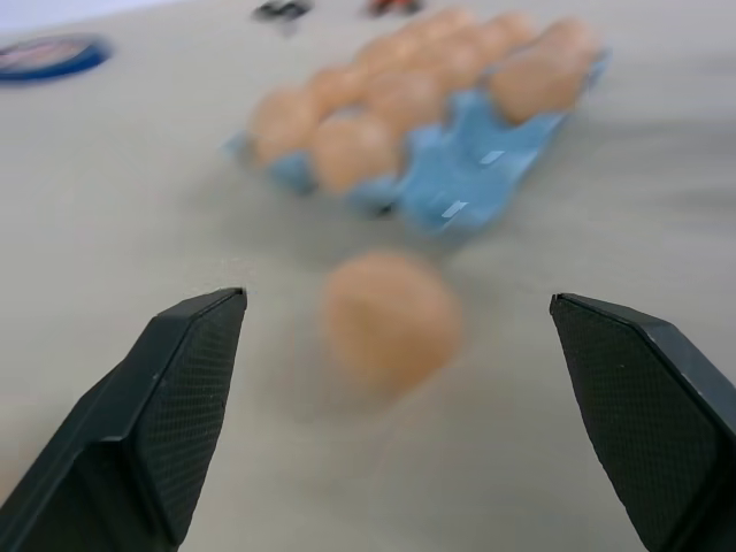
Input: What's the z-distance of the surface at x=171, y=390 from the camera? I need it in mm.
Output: roughly 65 mm
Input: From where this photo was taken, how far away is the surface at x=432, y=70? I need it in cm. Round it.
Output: roughly 26 cm
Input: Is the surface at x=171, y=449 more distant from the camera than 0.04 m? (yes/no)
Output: yes
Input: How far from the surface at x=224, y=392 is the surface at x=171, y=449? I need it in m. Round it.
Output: roughly 0.02 m
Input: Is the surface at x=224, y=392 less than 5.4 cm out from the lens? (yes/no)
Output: no
